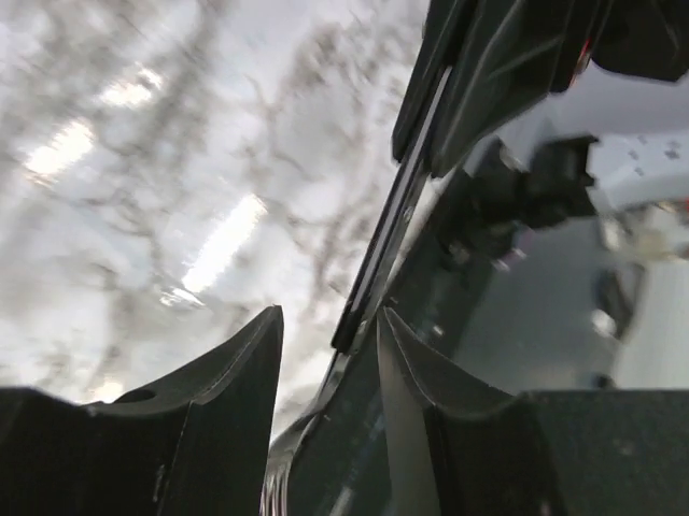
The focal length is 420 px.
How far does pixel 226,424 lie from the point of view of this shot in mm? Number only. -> 78
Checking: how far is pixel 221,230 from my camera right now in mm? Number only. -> 321
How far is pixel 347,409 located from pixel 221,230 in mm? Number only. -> 204
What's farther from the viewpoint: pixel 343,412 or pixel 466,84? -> pixel 343,412
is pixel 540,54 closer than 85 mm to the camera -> No.
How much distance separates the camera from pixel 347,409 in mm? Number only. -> 398
